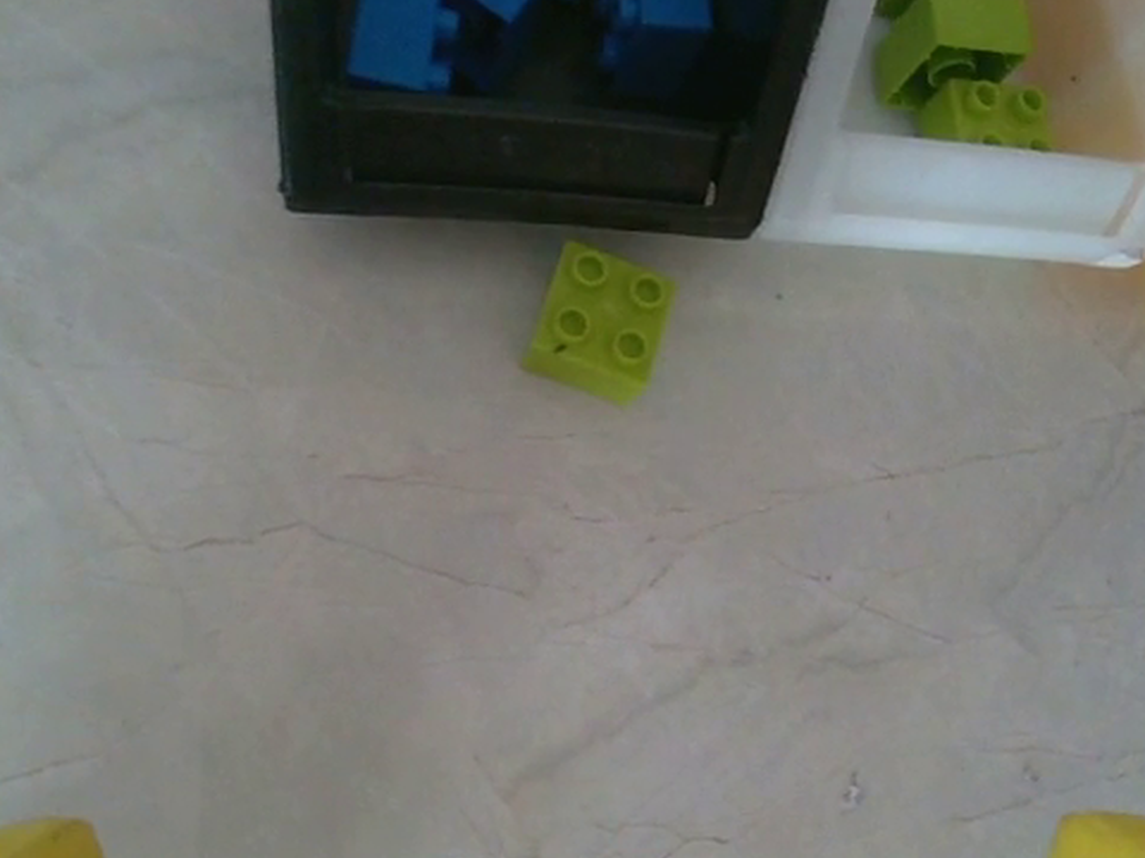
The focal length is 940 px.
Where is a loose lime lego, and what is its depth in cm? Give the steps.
Pixel: (604, 322)
Edge pixels: (579, 387), (624, 261)
Apparent size = √((624 − 579)² + (387 − 261)²) = 134 px
Physical size ≈ 3.5 cm
Depth = focal length × physical size ÷ apparent size = 940 × 3.5 ÷ 134 = 24.6 cm
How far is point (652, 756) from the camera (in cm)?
24.5
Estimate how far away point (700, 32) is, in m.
0.246
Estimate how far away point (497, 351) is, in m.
0.254
